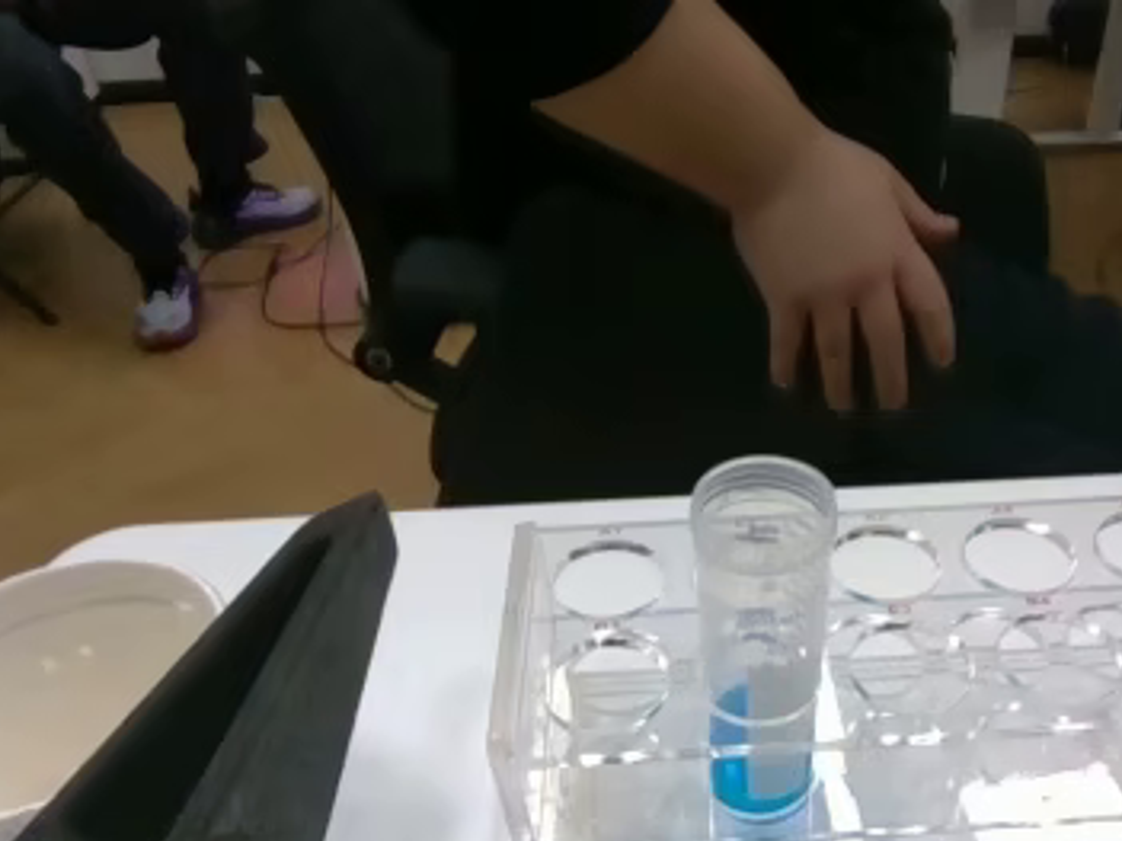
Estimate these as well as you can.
the tube measured width: 2.7 cm
straight-line distance the tube seen at (x=762, y=657) to the white cup seen at (x=17, y=721): 17.4 cm
